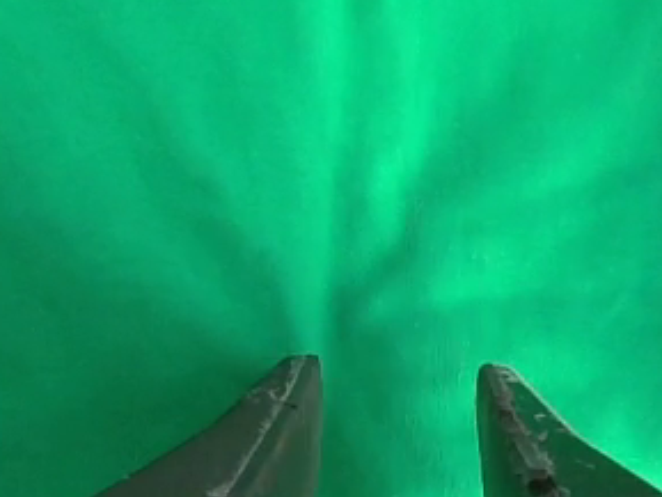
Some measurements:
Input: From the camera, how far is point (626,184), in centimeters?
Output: About 20.0 cm from the camera.
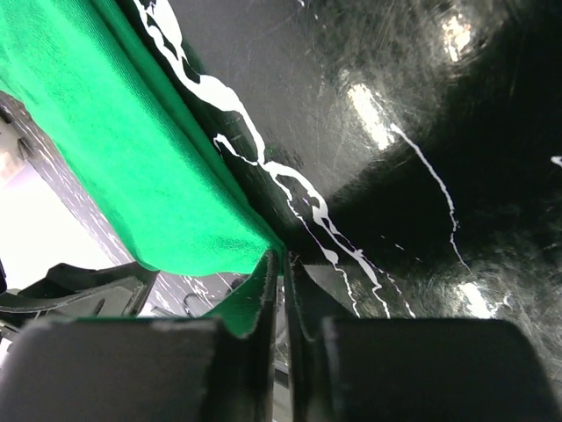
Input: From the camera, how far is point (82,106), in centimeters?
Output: About 17.5 cm from the camera.
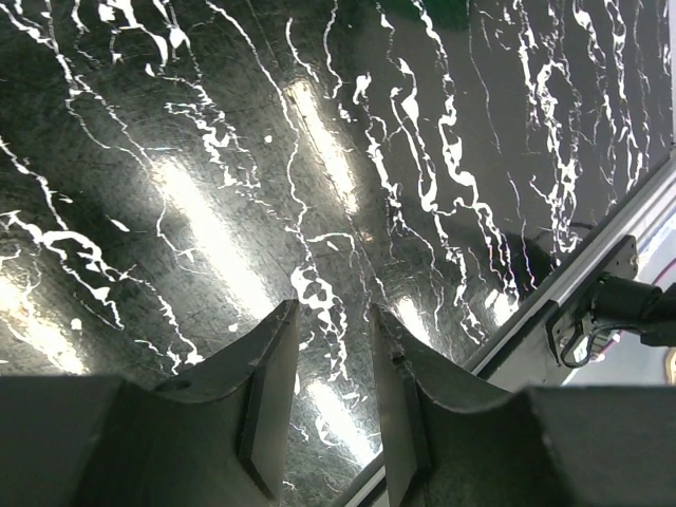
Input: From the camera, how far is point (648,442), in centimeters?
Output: About 3.2 cm from the camera.
